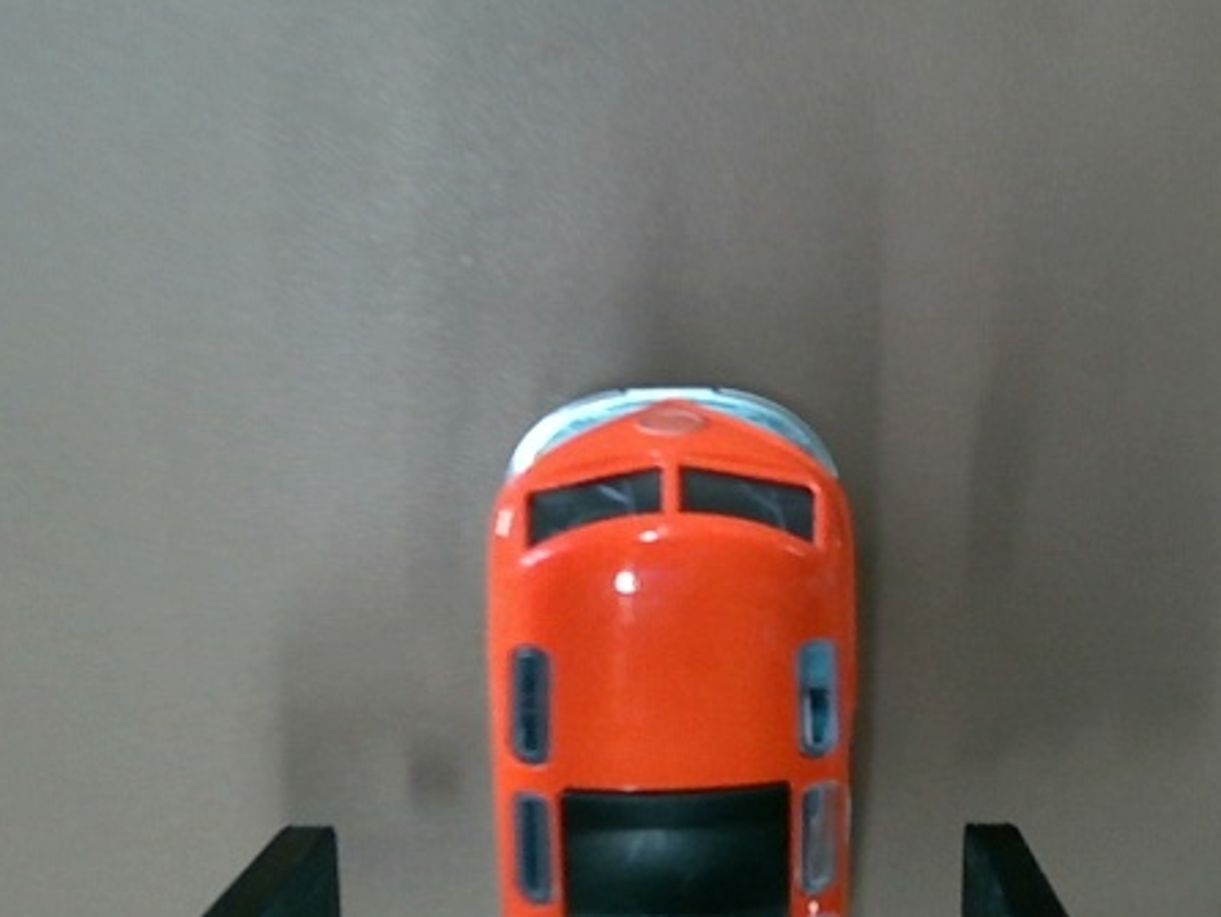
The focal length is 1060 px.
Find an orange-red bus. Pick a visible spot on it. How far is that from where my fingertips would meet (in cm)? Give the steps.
Where the fingertips would meet: at (653, 845), depth: about 16.4 cm
Orange-red bus: at (672, 603), depth: about 12.5 cm
Ahead = object depth - fingertip depth = 12.5 - 16.4 = -3.9 cm
Right of the fingertips: about 0.5 cm
Down from the fingertips: about -4.4 cm
Distance = sqrt(ahead^2 + right^2 + down^2) = sqrt((-3.9)^2 + 0.5^2 + (-4.4)^2) = 5.9 cm
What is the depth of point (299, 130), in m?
0.164
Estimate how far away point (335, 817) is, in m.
0.179
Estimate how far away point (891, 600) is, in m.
0.178
